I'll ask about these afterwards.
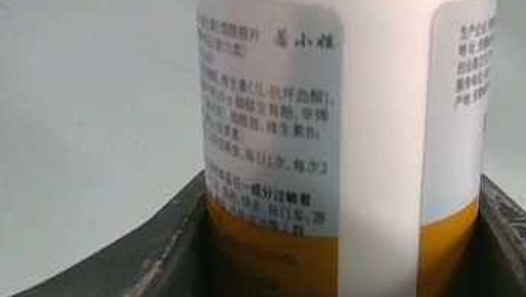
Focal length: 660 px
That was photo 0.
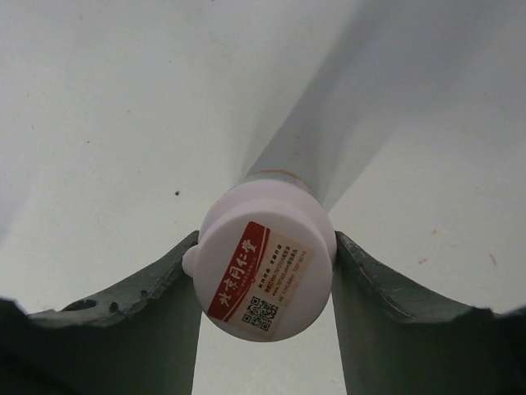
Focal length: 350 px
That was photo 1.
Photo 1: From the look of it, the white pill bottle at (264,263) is 10.0 cm from the camera.
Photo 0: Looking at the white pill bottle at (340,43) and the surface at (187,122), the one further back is the surface at (187,122).
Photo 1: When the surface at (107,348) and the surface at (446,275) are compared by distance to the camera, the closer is the surface at (107,348).
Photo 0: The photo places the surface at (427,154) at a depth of 9.9 cm.
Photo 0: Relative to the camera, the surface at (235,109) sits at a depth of 10.3 cm.
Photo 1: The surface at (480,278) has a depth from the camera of 19.5 cm.
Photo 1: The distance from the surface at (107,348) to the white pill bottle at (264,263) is 5.0 cm.
